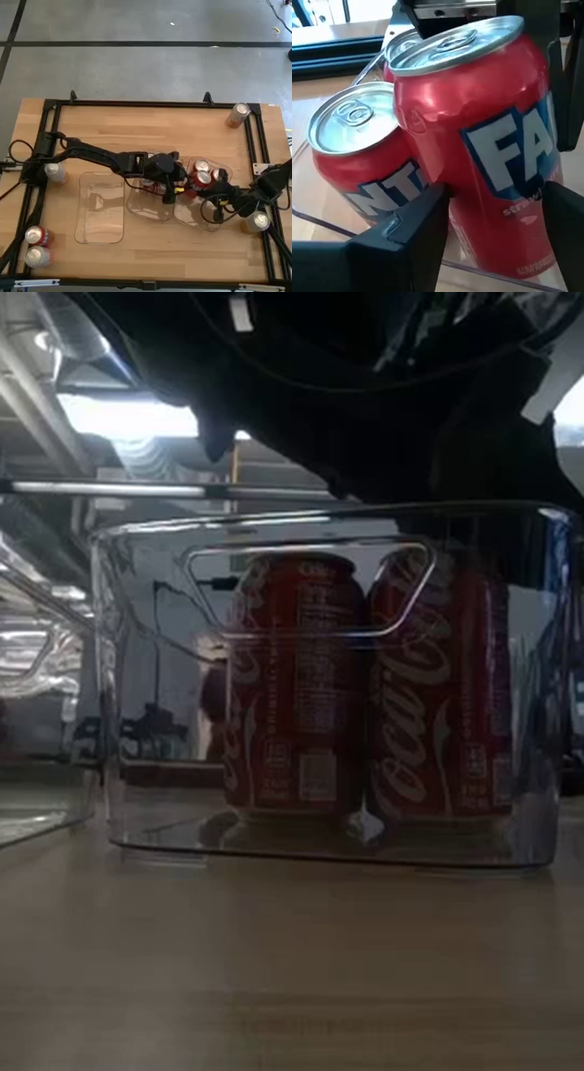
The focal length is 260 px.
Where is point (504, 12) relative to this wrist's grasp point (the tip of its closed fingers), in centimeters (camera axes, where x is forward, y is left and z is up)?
(1.4, -1.0, 8.3)

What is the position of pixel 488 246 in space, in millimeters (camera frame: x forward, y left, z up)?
(112, -22, -44)

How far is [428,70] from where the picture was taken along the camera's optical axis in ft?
0.29

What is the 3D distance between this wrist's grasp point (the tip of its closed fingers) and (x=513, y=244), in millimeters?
25

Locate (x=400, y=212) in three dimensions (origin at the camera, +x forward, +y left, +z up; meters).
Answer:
(0.078, 0.011, -0.019)

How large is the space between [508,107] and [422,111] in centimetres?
2.9

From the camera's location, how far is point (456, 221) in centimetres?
11.7

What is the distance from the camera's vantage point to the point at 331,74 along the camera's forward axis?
36.2 cm

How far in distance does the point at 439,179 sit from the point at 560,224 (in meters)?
0.05

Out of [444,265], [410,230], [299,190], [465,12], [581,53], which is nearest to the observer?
[410,230]

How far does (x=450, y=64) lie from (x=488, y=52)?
0.01 metres

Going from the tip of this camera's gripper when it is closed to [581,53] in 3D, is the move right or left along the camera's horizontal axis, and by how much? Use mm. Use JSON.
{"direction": "right", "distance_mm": 47}

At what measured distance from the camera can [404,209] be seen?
80 mm

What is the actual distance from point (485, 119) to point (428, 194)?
3.2 cm

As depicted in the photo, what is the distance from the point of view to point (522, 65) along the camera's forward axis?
0.08 m

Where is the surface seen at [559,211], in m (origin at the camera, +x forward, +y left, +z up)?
(0.082, -0.040, -0.021)

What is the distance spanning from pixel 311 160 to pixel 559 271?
245 millimetres

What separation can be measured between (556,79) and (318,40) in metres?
0.40

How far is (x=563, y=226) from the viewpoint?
0.259 feet

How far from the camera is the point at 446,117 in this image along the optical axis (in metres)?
0.09

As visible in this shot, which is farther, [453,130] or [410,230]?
[453,130]

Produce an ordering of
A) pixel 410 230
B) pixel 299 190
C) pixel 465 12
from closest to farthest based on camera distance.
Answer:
1. pixel 410 230
2. pixel 465 12
3. pixel 299 190

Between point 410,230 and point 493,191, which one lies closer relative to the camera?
point 410,230

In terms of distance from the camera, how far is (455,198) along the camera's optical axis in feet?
0.34

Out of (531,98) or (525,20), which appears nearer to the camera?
(531,98)

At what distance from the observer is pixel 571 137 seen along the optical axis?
0.405ft

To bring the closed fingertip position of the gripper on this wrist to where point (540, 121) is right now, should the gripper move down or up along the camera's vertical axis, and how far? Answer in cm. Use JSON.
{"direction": "up", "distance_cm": 2.9}
